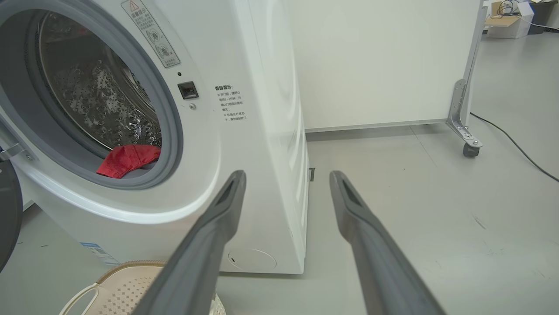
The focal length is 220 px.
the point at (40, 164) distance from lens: 39.1 cm.
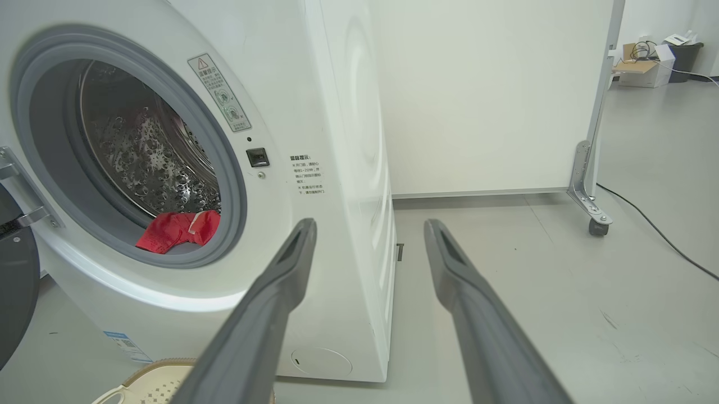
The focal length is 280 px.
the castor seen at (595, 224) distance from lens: 74.0 cm.
